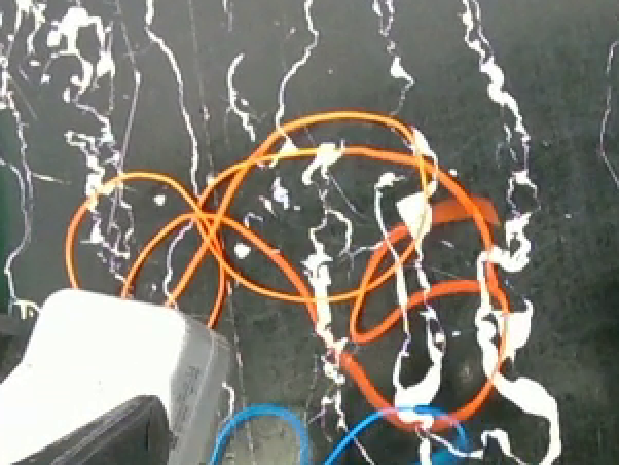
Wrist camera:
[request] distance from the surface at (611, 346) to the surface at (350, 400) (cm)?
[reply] 10.8 centimetres
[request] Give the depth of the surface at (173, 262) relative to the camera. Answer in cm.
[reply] 37.3 centimetres
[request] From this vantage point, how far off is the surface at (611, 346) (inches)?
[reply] 11.5 inches
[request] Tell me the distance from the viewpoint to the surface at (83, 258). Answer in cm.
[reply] 39.3 centimetres
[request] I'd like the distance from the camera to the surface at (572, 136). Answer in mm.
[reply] 312 millimetres
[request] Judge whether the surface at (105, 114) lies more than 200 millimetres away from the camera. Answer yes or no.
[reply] Yes
